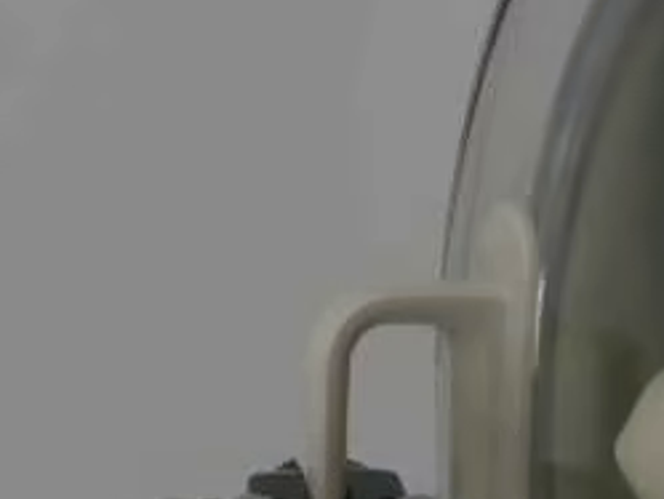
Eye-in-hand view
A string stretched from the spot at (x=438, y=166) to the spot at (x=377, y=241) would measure 58mm.
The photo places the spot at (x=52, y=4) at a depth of 498mm.
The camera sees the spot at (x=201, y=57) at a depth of 510mm.
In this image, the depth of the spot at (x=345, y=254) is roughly 519mm.
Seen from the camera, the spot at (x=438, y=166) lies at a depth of 526mm.
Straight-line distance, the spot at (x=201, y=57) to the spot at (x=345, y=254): 142mm.
